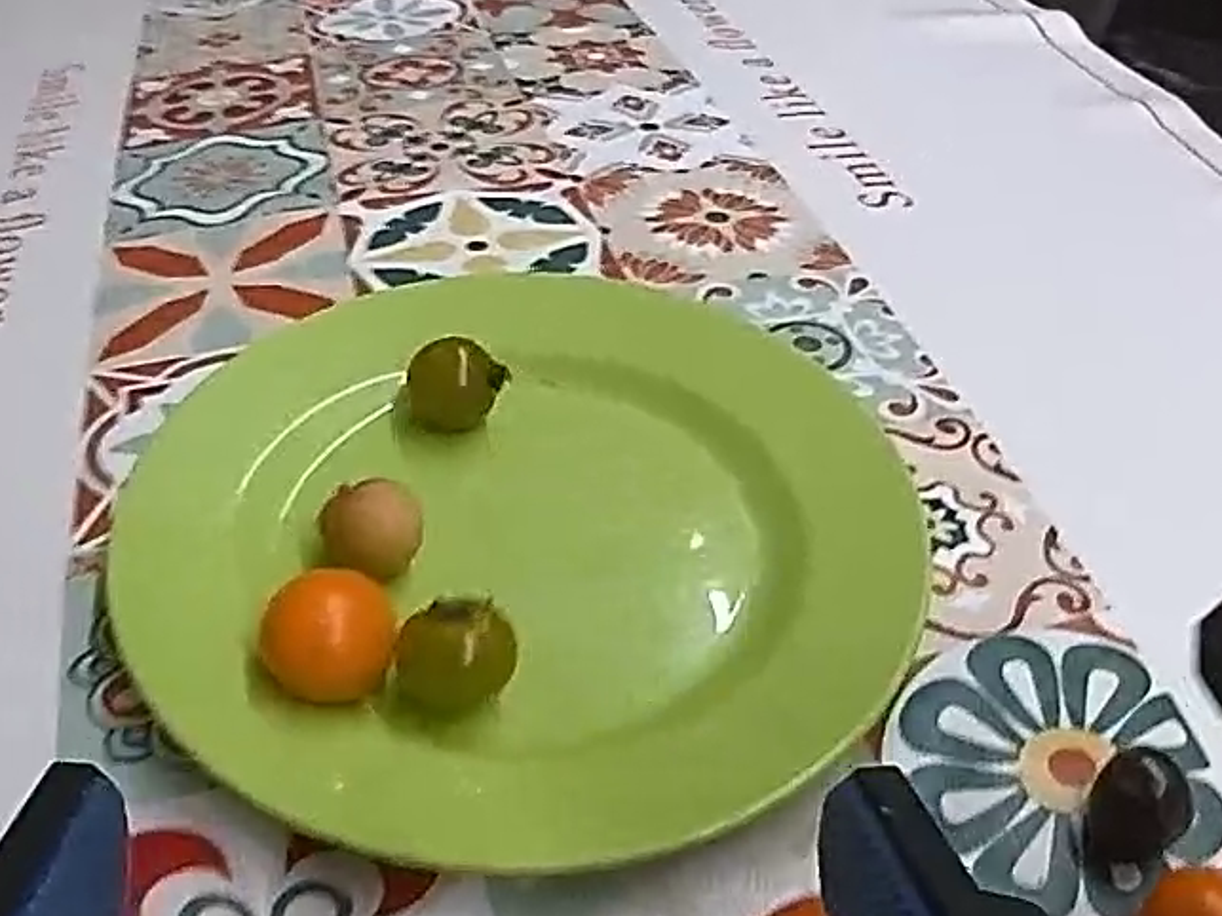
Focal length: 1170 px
Input: narrower than 9 centimeters, the green plate?
(A) No
(B) Yes
Output: (A)
